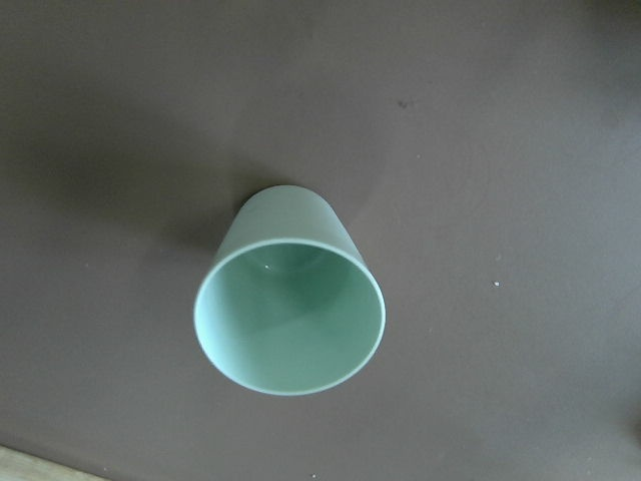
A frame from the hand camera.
- Given the surface at (518,135) and the surface at (491,374), return the one closer to the camera.
= surface at (518,135)
- Given the surface at (267,206) and the surface at (618,182), return the one closer to the camera.
= surface at (267,206)
- Range to the surface at (85,111) (millimetres)? Leave out the unit.
= 220
- From this vantage point, how far off is the surface at (512,119) (millimetres)? Leave out the unit.
= 241
- What's the camera depth reading for the surface at (32,97) (millimetres)? Leave out the unit.
= 215
